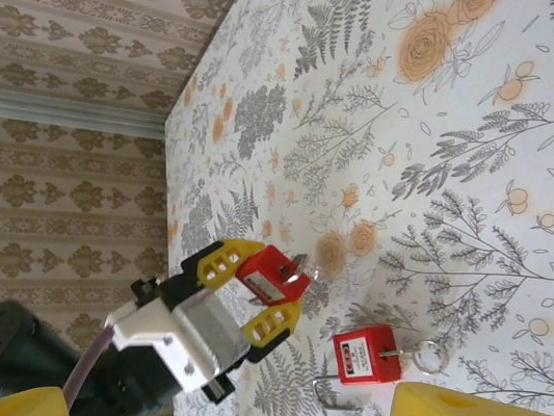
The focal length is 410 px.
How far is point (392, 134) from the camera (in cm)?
30.0
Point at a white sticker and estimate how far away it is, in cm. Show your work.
Location: (353, 348)
Endpoints: (353, 339), (359, 377)
Size in the image = √((359 - 353)² + (377 - 339)²) = 38 px
True size ≈ 2.7 cm
Depth = focal length · true size / size in the image = 410 · 2.7 / 38 = 29.1 cm
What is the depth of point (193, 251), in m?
0.695
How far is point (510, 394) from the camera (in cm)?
21.8
